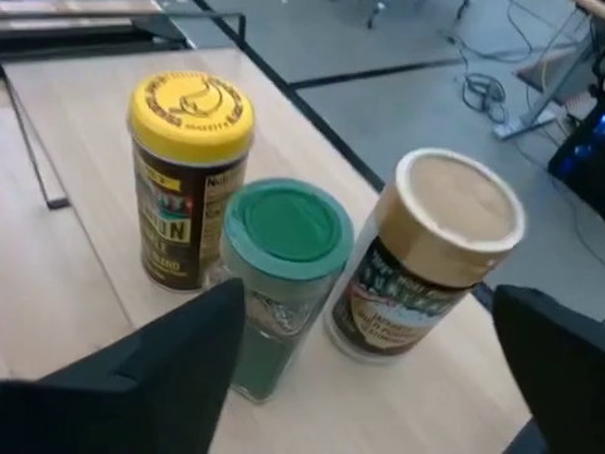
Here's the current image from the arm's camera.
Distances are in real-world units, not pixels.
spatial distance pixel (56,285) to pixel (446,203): 14 inches
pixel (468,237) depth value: 6 inches
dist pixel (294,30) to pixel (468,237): 106 inches
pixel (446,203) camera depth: 6 inches
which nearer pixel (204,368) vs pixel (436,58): Pixel (204,368)
